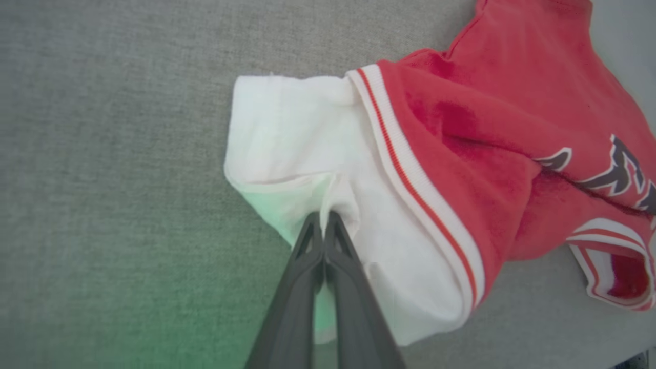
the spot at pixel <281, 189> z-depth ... 0.089 m
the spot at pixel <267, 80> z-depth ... 0.098 m
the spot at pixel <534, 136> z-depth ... 0.118 m
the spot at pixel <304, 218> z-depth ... 0.090 m
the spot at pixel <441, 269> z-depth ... 0.094 m
